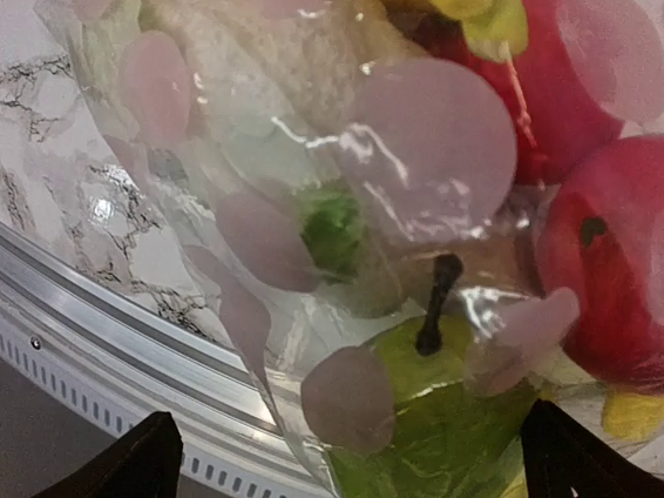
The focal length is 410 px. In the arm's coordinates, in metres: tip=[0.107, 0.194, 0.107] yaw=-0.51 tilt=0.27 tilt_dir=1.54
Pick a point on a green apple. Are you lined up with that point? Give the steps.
Green apple: at (447, 428)
Where the gripper would land: (375, 294)
Offset right in the picture ≈ 0.020 m
Offset up in the picture ≈ 0.022 m (as if seen from straight overhead; perspective puts the point's pixel below the landing spot)
Picture right, in the arm's axes = (cos(yaw), sin(yaw)) = (cos(-0.51), sin(-0.51)) = (0.873, -0.488)
Picture up, in the arm's axes = (-sin(yaw), cos(yaw)) = (0.488, 0.873)
Move = offset right × picture right + offset up × picture up = 0.020 × (0.873, -0.488) + 0.022 × (0.488, 0.873) = (0.028, 0.009) m
Target = tip + move = (0.107, 0.194) + (0.028, 0.009) = (0.135, 0.203) m
Distance to move = √(0.028² + 0.009²) = 0.029 m
Lined up (within 0.02 m)? 0.029 ≥ 0.02, so no
